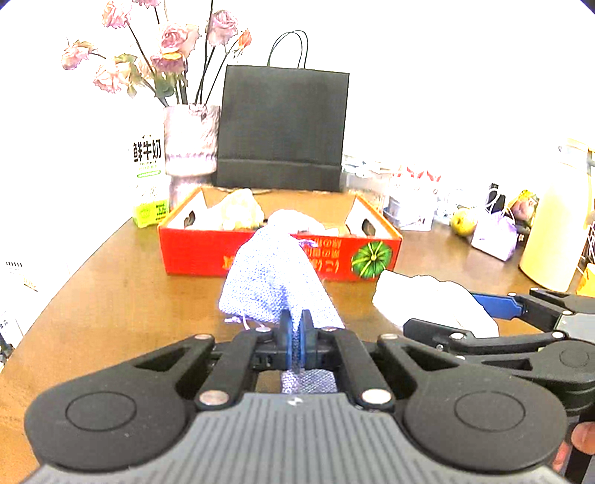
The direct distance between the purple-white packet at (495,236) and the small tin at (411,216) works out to 20.8 cm.
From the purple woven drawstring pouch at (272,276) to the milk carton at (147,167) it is 43.5 cm.
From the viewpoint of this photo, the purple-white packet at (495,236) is 50.4 cm away.
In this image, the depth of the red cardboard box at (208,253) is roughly 34.8 cm.
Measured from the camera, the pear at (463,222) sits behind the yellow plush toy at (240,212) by 20.2 cm.
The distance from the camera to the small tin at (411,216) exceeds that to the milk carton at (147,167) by 13.1 cm.
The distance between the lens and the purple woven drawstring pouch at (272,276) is 17.6 cm.
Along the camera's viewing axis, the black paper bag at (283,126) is 51.5 cm out.
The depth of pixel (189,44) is 35.2 cm.
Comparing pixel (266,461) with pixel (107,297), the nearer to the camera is pixel (266,461).
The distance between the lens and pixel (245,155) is 53.3 cm.
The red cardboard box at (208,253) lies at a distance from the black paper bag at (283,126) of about 31.2 cm.
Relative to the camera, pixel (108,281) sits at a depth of 32.8 cm.
